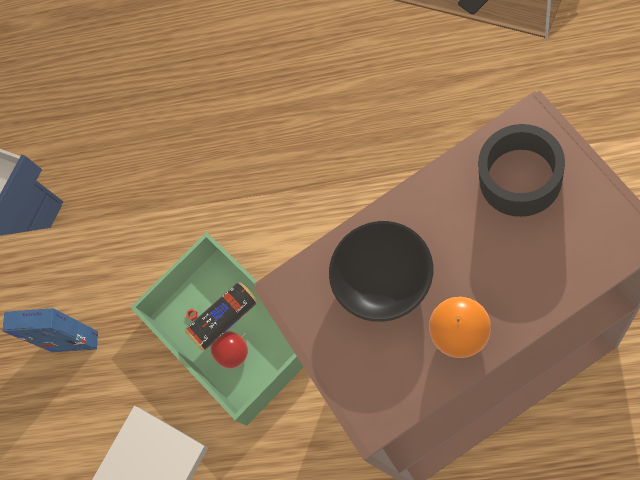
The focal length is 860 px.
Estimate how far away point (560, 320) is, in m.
0.959
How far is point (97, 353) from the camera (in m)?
1.668
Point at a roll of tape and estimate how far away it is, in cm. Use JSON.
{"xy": [521, 142], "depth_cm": 101.6}
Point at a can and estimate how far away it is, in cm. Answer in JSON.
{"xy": [221, 316], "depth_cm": 153.1}
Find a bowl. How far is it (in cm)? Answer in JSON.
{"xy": [381, 271], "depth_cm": 101.6}
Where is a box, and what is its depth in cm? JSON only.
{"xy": [50, 330], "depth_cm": 152.0}
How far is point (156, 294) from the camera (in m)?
1.627
